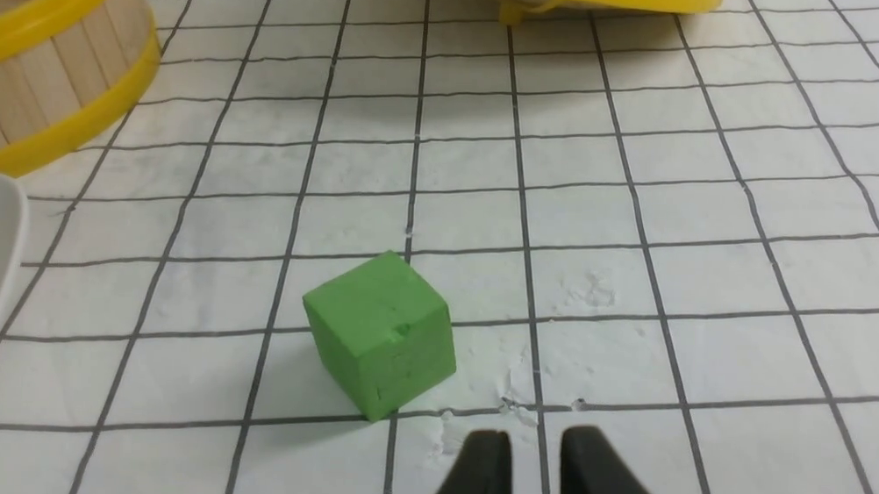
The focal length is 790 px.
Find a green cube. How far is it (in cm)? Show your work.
Pixel: (381, 333)
Edges: (345, 273), (422, 392)
Apparent span = √((422 - 345)² + (392 - 273)²) = 142 px
Physical span ≈ 4.7 cm
Depth = focal length × physical span / apparent span = 790 × 4.7 / 142 = 26.1 cm
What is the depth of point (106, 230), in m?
0.335
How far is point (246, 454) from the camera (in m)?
0.254
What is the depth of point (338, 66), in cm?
43.0
